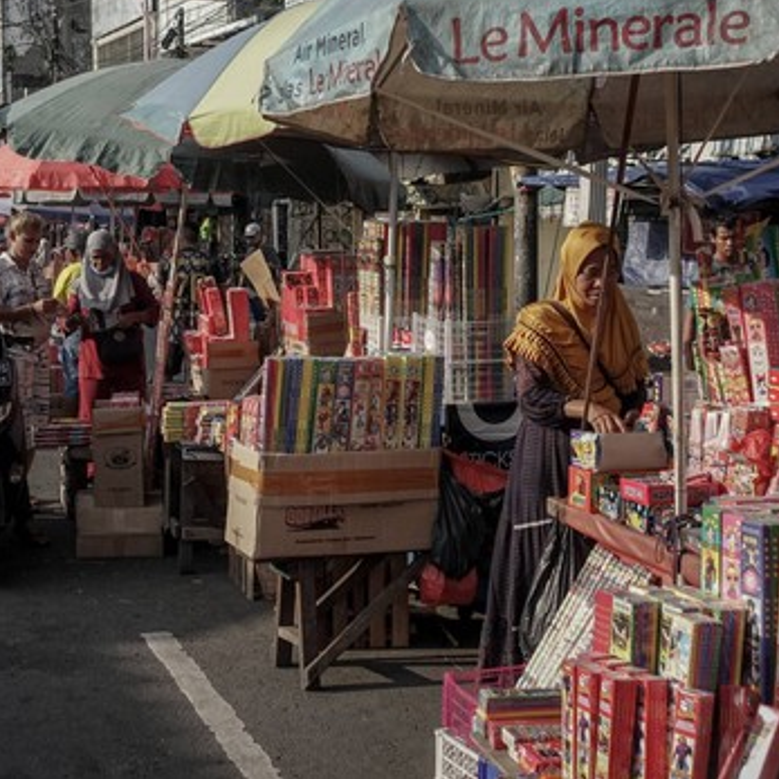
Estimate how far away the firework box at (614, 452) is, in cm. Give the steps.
Edges: (570, 454), (670, 452)
Actual span ≈ 32.7 cm
Span in the image = √((670 - 570)² + (454 - 452)²) = 100 px
Focal length ≈ 1310 px
Distance = focal length · actual span / span in the image = 1310 · 32.7 / 100 = 428.4 cm
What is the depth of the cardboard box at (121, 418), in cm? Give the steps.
Edges: (90, 419), (146, 415)
Actual span ≈ 32.1 cm
Span in the image = √((146 - 90)² + (419 - 415)²) = 56 px
Distance = focal length · actual span / span in the image = 1310 · 32.1 / 56 = 750.9 cm
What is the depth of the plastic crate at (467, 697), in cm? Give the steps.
Edges: (443, 678), (519, 678)
Actual span ≈ 22.5 cm
Span in the image = 519 - 443 = 76 px
Distance = focal length · actual span / span in the image = 1310 · 22.5 / 76 = 387.8 cm
